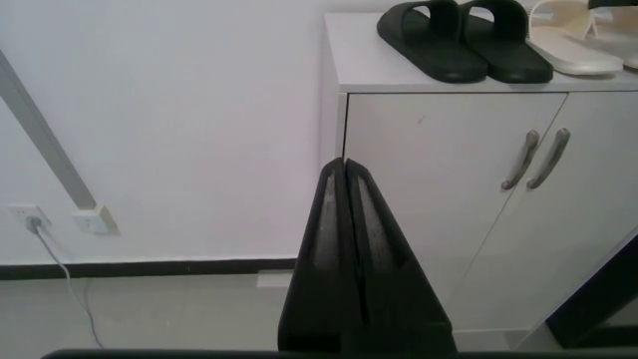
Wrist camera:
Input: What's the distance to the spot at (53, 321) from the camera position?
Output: 84.6 cm
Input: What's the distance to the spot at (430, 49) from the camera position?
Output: 35.1 cm
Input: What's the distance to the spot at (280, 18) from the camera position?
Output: 52.2 cm
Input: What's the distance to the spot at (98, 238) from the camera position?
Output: 82.9 cm
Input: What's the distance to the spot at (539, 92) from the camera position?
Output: 33.4 cm
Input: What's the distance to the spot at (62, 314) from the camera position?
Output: 85.8 cm
